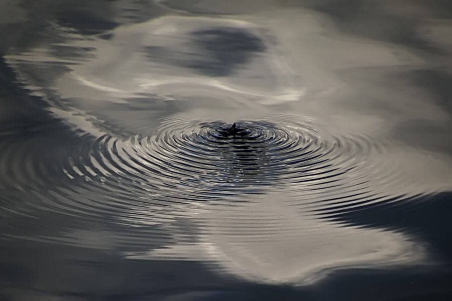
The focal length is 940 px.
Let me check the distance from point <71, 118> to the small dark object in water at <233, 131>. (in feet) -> 0.8 ft
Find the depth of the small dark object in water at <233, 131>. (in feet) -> 4.2 ft
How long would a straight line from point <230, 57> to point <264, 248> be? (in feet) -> 2.1 ft
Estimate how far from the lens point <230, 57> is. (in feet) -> 5.3 ft
